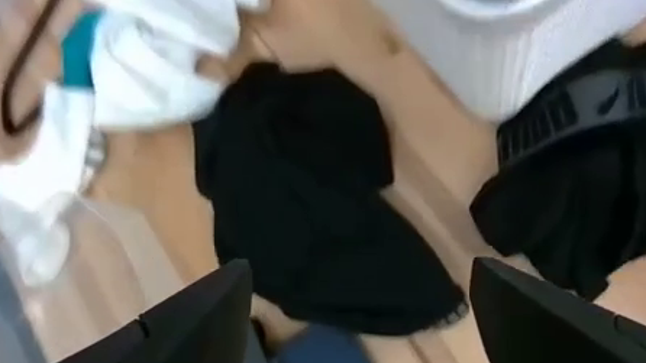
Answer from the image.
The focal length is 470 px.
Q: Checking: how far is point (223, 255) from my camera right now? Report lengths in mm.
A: 342
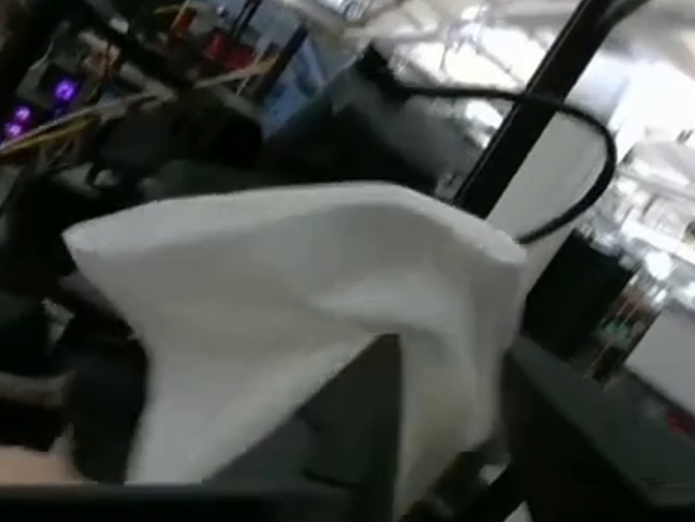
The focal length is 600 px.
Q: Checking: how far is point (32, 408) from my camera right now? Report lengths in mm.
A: 230
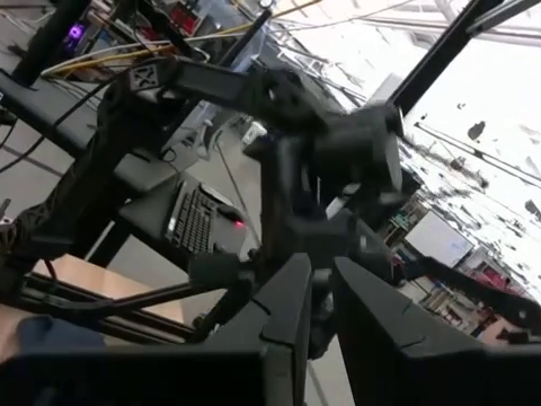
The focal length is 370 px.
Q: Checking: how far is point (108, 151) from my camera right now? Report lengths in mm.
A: 510
